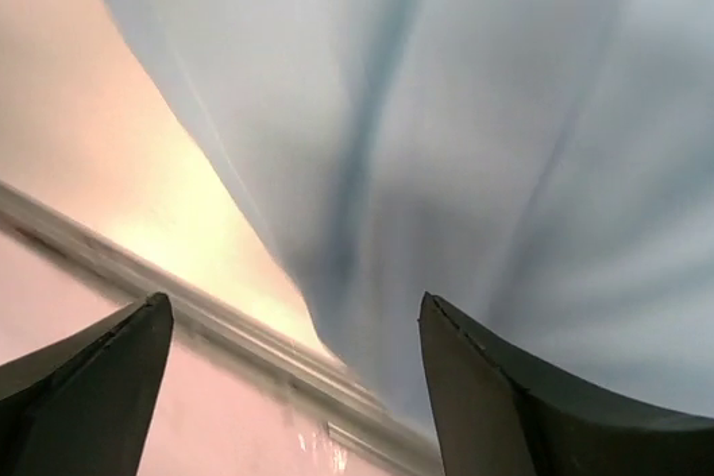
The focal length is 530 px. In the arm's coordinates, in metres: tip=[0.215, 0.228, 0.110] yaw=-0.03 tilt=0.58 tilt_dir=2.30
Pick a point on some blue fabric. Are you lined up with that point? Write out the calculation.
Blue fabric: at (483, 109)
Going straight down, the gripper lands at: (394, 193)
Gap right in the image ≈ 0.032 m
Gap up in the image ≈ 0.039 m
Image right, in the arm's axes = (cos(yaw), sin(yaw)) = (cos(-0.03), sin(-0.03)) = (1.000, -0.030)
Image up, in the arm's axes = (-sin(yaw), cos(yaw)) = (0.030, 1.000)
Move = gap right · image right + gap up · image up = 0.032 · (1.000, -0.030) + 0.039 · (0.030, 1.000) = (0.033, 0.038) m
New position = tip + move = (0.215, 0.228) + (0.033, 0.038) = (0.248, 0.266) m
Length of the move = √(0.033² + 0.038²) = 0.050 m
Lined up (within 0.02 m)? 0.050 ≥ 0.02, so no
